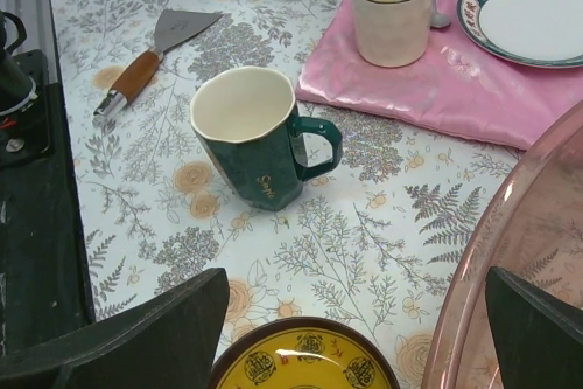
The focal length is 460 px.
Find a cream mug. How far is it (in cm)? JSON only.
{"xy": [391, 9], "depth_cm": 45.7}
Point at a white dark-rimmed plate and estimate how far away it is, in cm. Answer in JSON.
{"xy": [545, 15], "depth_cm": 54.8}
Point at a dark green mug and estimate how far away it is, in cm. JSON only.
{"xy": [250, 139], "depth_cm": 33.3}
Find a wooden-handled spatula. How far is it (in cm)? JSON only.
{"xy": [150, 51], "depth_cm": 55.0}
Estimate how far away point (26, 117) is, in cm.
51.9
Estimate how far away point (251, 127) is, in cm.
37.6
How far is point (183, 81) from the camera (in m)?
0.544
